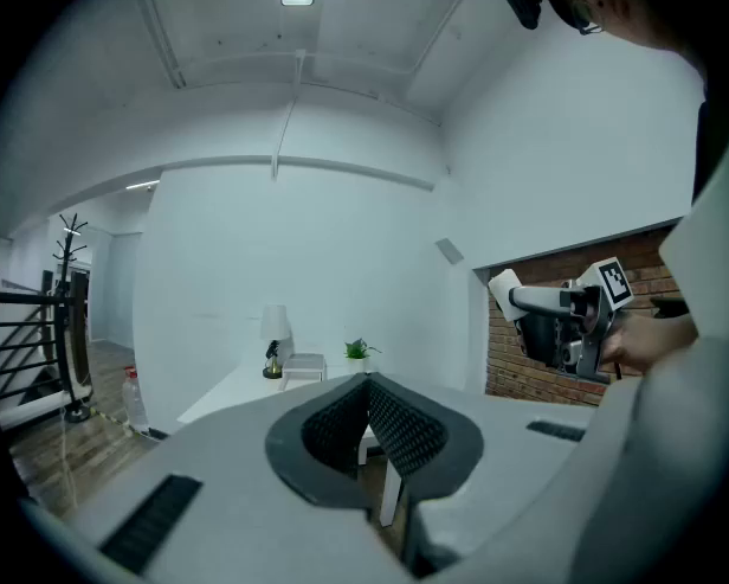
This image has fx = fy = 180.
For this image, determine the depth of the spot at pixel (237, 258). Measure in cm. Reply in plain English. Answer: From where the picture was taken, the spot at pixel (237, 258) is about 97.1 centimeters away.
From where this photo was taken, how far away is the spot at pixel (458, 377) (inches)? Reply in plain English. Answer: From where the picture was taken, the spot at pixel (458, 377) is about 48.9 inches away.
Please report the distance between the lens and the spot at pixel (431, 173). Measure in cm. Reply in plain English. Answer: The spot at pixel (431, 173) is at a depth of 133.5 centimeters.
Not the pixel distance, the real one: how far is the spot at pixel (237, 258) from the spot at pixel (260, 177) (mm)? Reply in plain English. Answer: A straight line from the spot at pixel (237, 258) to the spot at pixel (260, 177) would be 613 millimeters long.
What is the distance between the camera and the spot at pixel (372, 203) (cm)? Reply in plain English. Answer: The camera is separated from the spot at pixel (372, 203) by 122.2 centimeters.
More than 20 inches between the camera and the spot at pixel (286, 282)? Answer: yep
